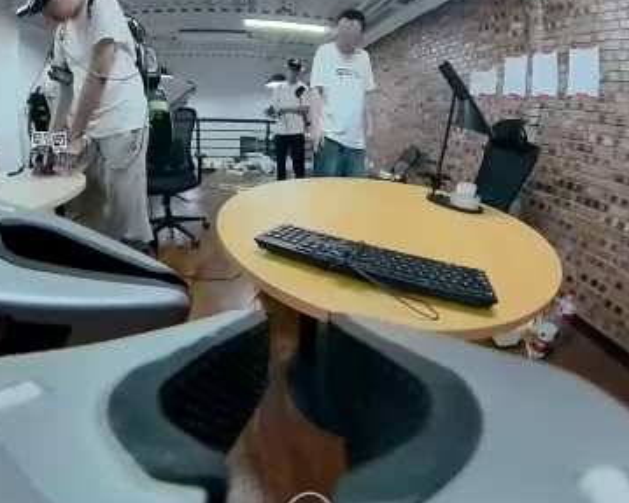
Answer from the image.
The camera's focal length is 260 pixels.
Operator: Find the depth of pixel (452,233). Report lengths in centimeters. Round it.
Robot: 71 centimeters
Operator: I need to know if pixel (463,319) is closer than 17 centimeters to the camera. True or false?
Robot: false
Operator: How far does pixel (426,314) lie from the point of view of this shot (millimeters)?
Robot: 407 millimeters
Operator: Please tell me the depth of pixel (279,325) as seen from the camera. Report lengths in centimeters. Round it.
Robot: 143 centimeters
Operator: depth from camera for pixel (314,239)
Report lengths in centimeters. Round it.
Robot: 55 centimeters
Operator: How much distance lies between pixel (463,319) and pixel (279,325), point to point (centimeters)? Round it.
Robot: 115 centimeters
